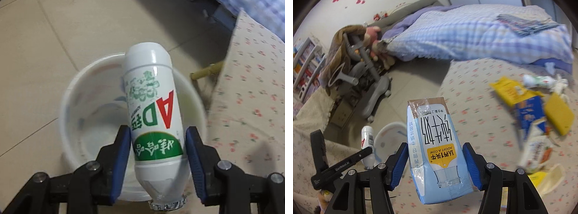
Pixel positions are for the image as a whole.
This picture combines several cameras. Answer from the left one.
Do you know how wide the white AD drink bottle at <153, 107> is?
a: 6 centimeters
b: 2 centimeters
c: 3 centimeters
c
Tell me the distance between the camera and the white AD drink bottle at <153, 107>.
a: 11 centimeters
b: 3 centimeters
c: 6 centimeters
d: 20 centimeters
a
